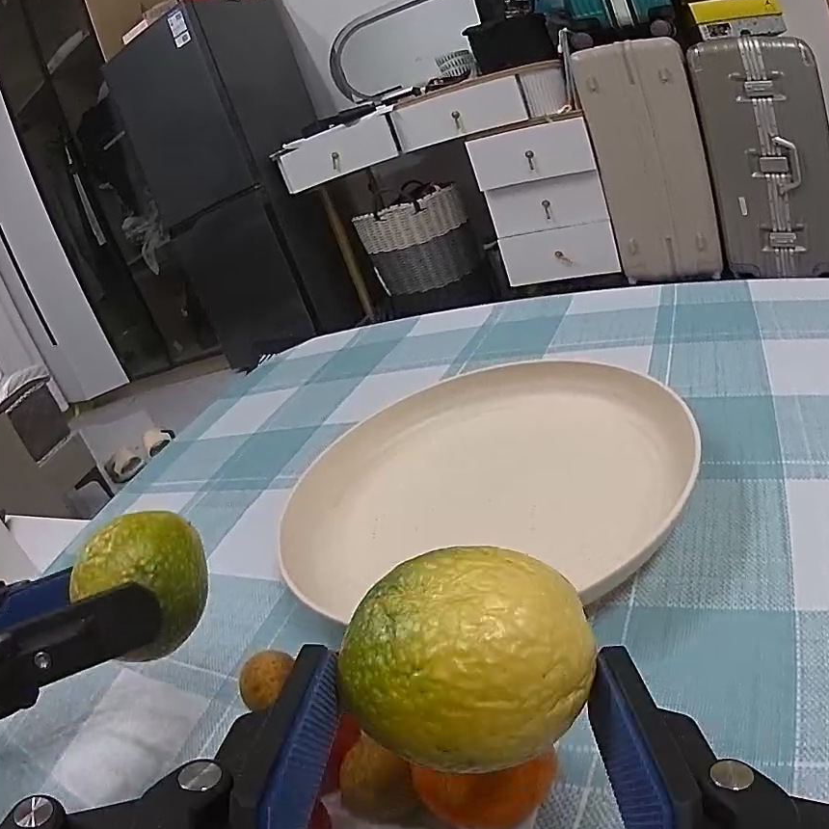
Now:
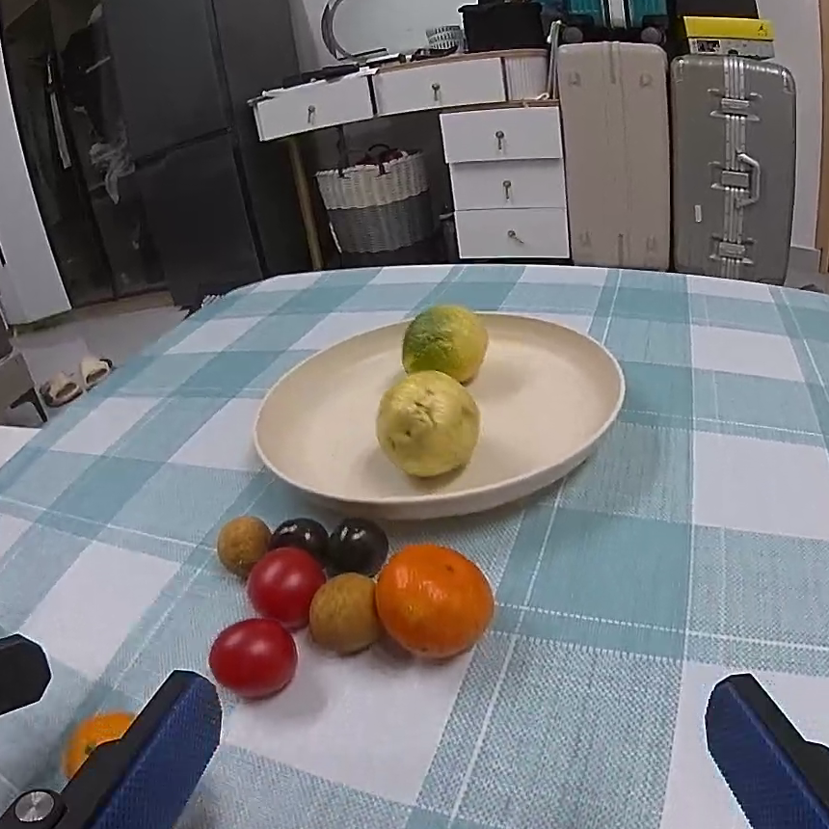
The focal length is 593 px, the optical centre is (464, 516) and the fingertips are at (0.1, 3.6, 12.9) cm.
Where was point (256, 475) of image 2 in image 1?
[286, 591]
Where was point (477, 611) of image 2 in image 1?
[537, 761]
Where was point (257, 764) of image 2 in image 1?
out of view
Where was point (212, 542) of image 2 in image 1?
[238, 677]
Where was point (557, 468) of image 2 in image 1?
[632, 563]
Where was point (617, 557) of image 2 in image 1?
[708, 668]
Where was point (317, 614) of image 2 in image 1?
[347, 782]
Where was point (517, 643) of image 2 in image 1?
[589, 798]
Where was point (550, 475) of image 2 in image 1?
[624, 572]
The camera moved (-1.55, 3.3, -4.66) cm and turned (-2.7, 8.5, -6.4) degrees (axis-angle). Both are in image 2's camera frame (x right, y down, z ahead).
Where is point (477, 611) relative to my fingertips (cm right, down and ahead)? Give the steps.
In image 1: (537, 761)
Lens distortion: too large to triangulate
Depth ≈ 20.0 cm
Right of the camera = (x - centre x) * depth / focal length = (477 - 464) * 20.0 / 593 = 0.4 cm
Down from the camera = (y - centre y) * depth / focal length = (611 - 516) * 20.0 / 593 = 3.2 cm
Offset = (right, down, depth) - fingertips = (0.4, 3.2, 20.0) - (0.1, 3.6, 12.9) = (0.3, -0.4, 7.1) cm
If I closed now, would that point be between the fingertips? no
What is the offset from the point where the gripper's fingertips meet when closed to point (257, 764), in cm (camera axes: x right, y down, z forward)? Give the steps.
In image 1: out of view, so can't triangulate
Depth ≈ 18.3 cm
Right of the camera ≈ -7.1 cm
Down from the camera ≈ 8.6 cm
Offset = (right, down, depth) - fingertips = (-7.1, 8.6, 18.3) - (0.1, 3.6, 12.9) = (-7.2, 5.0, 5.4) cm
If I closed now, would that point be between the fingertips? no
